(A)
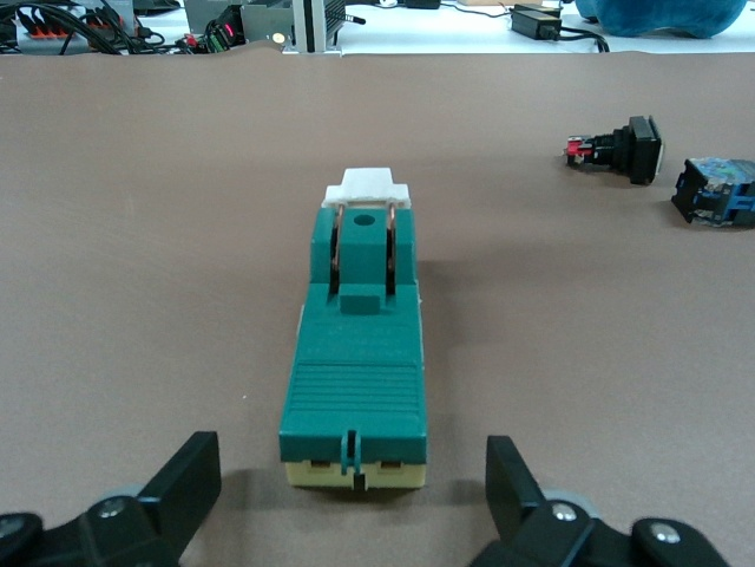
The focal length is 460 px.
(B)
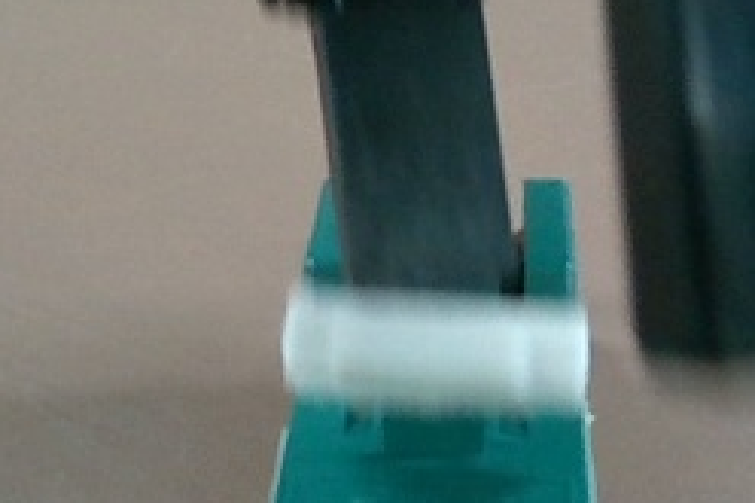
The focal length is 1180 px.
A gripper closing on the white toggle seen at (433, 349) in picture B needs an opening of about 0.016 metres.
